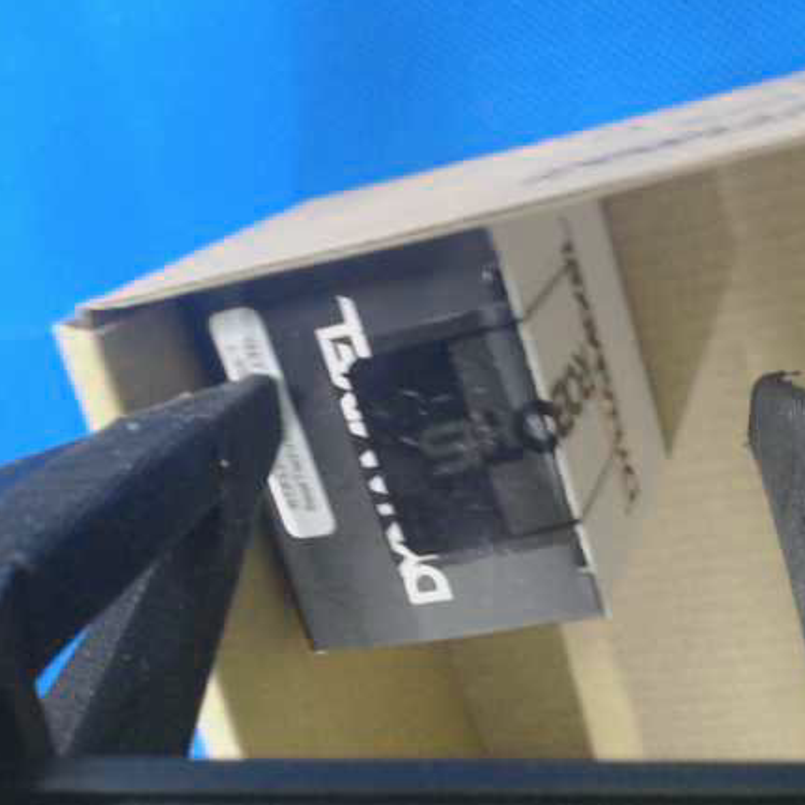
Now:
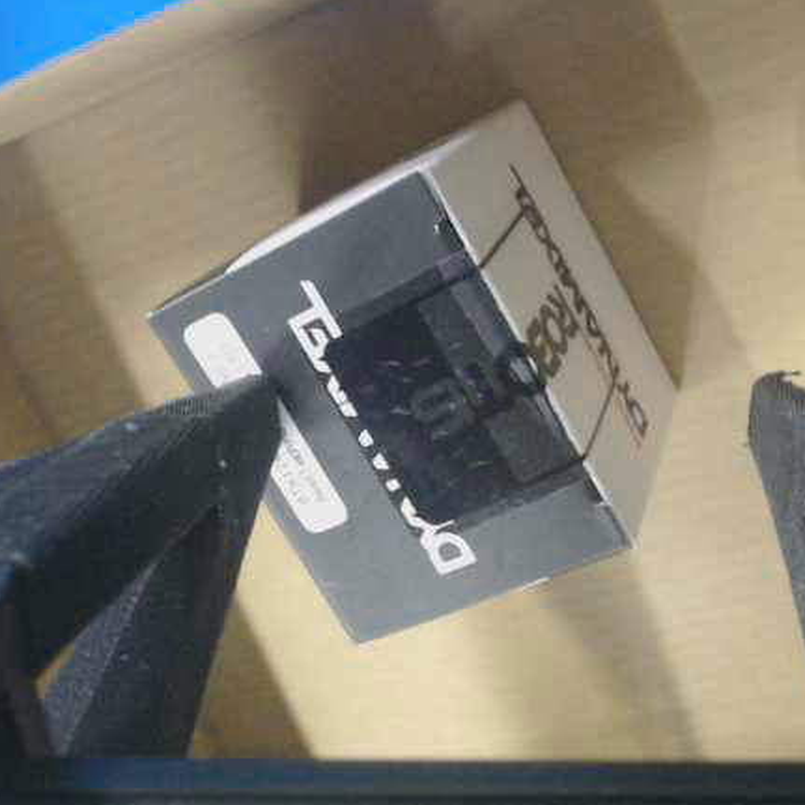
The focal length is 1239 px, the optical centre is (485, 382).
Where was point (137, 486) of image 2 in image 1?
on the gripper
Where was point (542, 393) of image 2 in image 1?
moved
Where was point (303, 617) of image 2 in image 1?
hidden
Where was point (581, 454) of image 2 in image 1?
moved
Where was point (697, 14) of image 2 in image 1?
out of view
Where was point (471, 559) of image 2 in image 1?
moved
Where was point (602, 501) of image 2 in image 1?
moved
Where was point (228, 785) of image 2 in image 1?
on the gripper
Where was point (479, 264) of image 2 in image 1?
moved
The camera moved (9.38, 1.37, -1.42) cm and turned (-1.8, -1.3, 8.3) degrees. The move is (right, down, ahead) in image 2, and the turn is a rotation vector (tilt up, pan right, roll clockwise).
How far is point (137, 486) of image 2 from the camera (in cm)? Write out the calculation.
In image 1: it moves with the camera, so can't triangulate
Depth ~ 11.4 cm
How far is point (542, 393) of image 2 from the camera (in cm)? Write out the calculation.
In image 1: it moved, so can't triangulate
Depth ~ 14.9 cm
